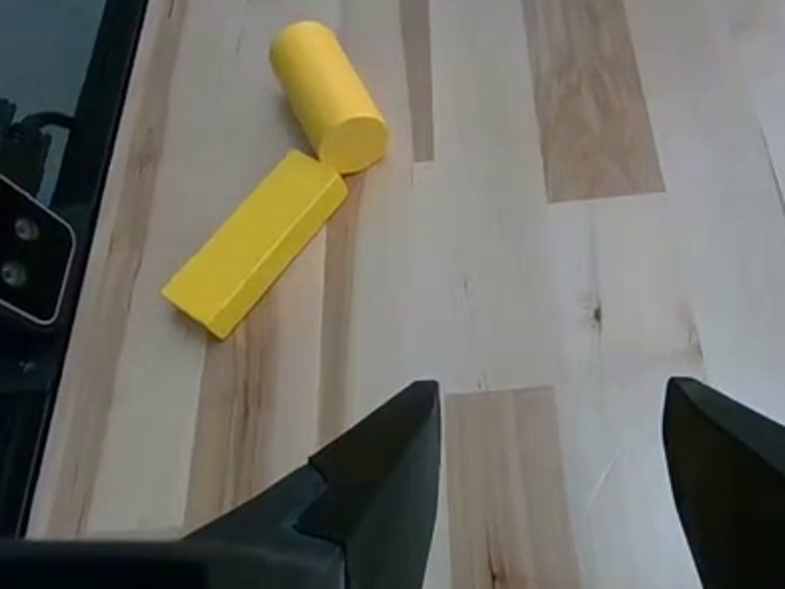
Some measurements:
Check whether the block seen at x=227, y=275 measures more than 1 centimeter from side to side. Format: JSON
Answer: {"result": true}
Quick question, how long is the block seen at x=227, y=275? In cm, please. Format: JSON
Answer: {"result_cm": 7.5}
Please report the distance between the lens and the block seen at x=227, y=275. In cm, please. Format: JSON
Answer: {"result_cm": 23.2}
